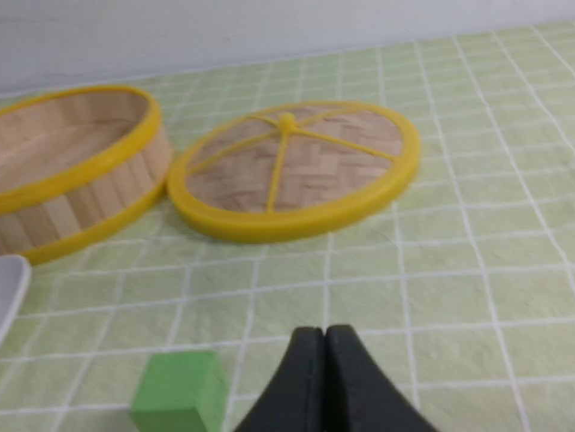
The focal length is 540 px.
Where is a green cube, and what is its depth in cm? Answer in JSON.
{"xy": [181, 396], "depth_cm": 25.8}
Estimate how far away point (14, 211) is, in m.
0.413
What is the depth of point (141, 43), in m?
0.807
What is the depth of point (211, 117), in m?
0.649
